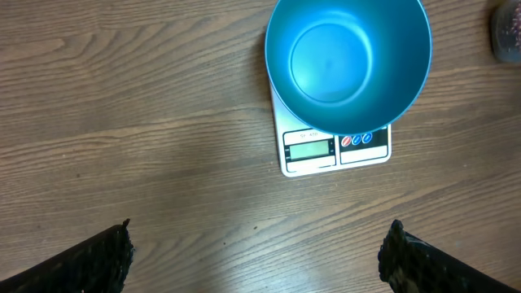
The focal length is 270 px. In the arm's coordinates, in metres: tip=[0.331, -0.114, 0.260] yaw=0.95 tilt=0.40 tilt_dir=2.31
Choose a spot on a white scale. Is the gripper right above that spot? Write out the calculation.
White scale: pixel (315, 151)
Spot straight below the gripper: (243, 158)
Offset right in the image ≈ 0.094 m
Offset up in the image ≈ 0.011 m
Image right, in the arm's axes = (cos(yaw), sin(yaw)) = (cos(0.95), sin(0.95)) = (0.582, 0.813)
Image up, in the arm's axes = (-sin(yaw), cos(yaw)) = (-0.813, 0.582)
Move = offset right * image right + offset up * image up = 0.094 * (0.582, 0.813) + 0.011 * (-0.813, 0.582) = (0.046, 0.083) m
Target = tip + move = (0.331, -0.114) + (0.046, 0.083) = (0.377, -0.031) m
Distance to move = sqrt(0.046^2 + 0.083^2) = 0.095 m
Lined up (within 0.02 m)? 0.095 >= 0.02, so no
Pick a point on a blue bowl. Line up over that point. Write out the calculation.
Blue bowl: pixel (348, 49)
Spot straight below the gripper: (243, 158)
Offset right in the image ≈ 0.125 m
Offset up in the image ≈ 0.138 m
Image right, in the arm's axes = (cos(yaw), sin(yaw)) = (cos(0.95), sin(0.95)) = (0.582, 0.813)
Image up, in the arm's axes = (-sin(yaw), cos(yaw)) = (-0.813, 0.582)
Move = offset right * image right + offset up * image up = 0.125 * (0.582, 0.813) + 0.138 * (-0.813, 0.582) = (-0.039, 0.182) m
Target = tip + move = (0.331, -0.114) + (-0.039, 0.182) = (0.292, 0.068) m
Distance to move = sqrt((-0.039)^2 + 0.182^2) = 0.186 m
Lined up before the move (within 0.02 m)? 0.186 >= 0.02, so no
